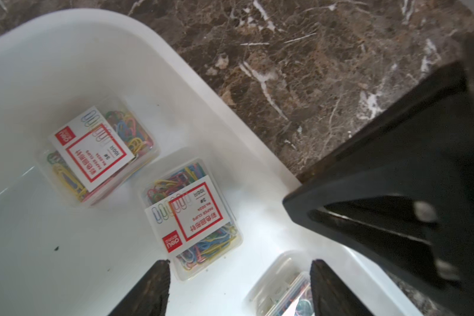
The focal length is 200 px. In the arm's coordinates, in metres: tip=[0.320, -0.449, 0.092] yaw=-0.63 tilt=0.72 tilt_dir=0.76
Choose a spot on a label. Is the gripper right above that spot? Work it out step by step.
Label: at (94, 151)
Going straight down, the gripper lands at: (228, 250)
Error right in the picture ≈ -0.094 m
Error up in the picture ≈ 0.065 m
Picture right, in the arm's axes = (cos(yaw), sin(yaw)) = (cos(-0.63), sin(-0.63)) = (0.808, -0.589)
Picture up, in the arm's axes = (-sin(yaw), cos(yaw)) = (0.589, 0.808)
Move = error right × picture right + error up × picture up = -0.094 × (0.808, -0.589) + 0.065 × (0.589, 0.808) = (-0.038, 0.108) m
New position = tip + move = (0.320, -0.449) + (-0.038, 0.108) = (0.282, -0.341) m
Length of the move = √((-0.038)² + 0.108²) = 0.114 m
Lined up (within 0.02 m)? 0.114 ≥ 0.02, so no
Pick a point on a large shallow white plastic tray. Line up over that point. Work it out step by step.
Large shallow white plastic tray: at (30, 289)
Going straight down, the gripper lands at: (228, 250)
Error right in the picture ≈ -0.136 m
Error up in the picture ≈ -0.022 m
Picture right, in the arm's axes = (cos(yaw), sin(yaw)) = (cos(-0.63), sin(-0.63)) = (0.808, -0.589)
Picture up, in the arm's axes = (-sin(yaw), cos(yaw)) = (0.589, 0.808)
Move = error right × picture right + error up × picture up = -0.136 × (0.808, -0.589) + (-0.022) × (0.589, 0.808) = (-0.123, 0.062) m
New position = tip + move = (0.320, -0.449) + (-0.123, 0.062) = (0.197, -0.387) m
Length of the move = √((-0.123)² + 0.062²) = 0.138 m
Lined up already (within 0.02 m)? 0.138 ≥ 0.02, so no
